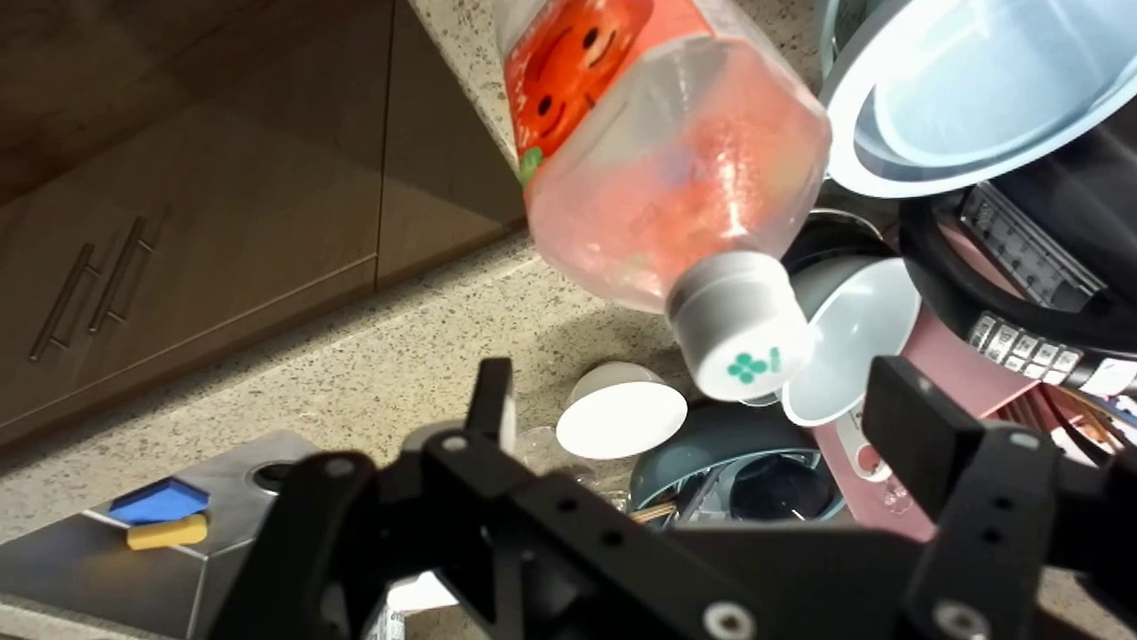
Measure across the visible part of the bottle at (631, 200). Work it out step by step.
Physical span ≈ 8.5 cm
Edge pixels: (524, 200), (814, 200)
Span in pixels = 814 - 524 = 290 px
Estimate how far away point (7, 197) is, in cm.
131.2
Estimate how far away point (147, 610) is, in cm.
100.2
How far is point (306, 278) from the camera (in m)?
0.670
